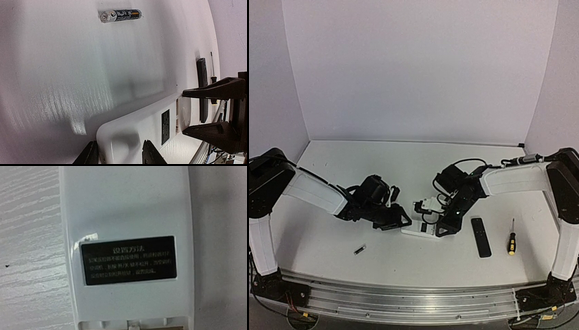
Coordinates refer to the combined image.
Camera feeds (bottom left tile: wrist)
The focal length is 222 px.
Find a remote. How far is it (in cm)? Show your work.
Pixel: (128, 197)
Edges: (66, 255), (193, 246)
Size in pixels = sqrt((193 - 66)^2 + (255 - 246)^2) = 127 px
Actual size: about 5.2 cm
Depth = focal length * actual size / size in pixels = 222 * 5.2 / 127 = 9.1 cm
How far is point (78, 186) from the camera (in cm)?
8.4
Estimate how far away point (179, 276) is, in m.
0.087
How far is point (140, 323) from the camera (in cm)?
8.9
